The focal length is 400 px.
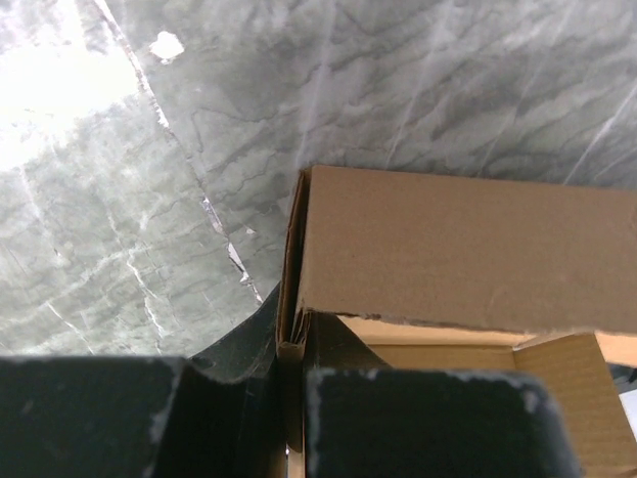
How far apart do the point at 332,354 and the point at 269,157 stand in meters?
0.06

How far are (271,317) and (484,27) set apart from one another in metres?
0.09

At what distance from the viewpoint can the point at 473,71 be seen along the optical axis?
4.30 inches

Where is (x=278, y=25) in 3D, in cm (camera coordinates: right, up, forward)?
(-0.9, 4.8, 9.0)

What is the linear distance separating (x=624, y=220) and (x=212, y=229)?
4.79 inches

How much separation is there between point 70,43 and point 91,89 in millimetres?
10

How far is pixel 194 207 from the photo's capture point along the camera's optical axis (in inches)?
4.78

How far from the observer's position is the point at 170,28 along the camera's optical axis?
85 mm

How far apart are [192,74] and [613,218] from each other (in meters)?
0.12

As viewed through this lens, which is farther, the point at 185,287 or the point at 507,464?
the point at 185,287

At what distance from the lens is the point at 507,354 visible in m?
0.18

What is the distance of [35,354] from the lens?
6.10 inches

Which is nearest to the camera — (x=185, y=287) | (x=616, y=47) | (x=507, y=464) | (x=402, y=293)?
(x=507, y=464)

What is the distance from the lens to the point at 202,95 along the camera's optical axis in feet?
0.32

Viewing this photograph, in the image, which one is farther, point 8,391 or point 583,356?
point 583,356

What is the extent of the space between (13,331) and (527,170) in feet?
0.63

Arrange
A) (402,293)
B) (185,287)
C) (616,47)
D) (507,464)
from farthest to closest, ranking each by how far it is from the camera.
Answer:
(185,287) → (616,47) → (402,293) → (507,464)

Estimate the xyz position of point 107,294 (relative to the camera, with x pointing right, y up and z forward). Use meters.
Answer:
(-0.074, -0.019, 0.140)

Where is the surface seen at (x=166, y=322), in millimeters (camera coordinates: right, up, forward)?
(-61, -34, 159)

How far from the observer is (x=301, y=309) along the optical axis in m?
0.09

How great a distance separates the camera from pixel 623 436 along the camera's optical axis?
14.6 centimetres

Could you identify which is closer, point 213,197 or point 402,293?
point 402,293

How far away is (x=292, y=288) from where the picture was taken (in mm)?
104
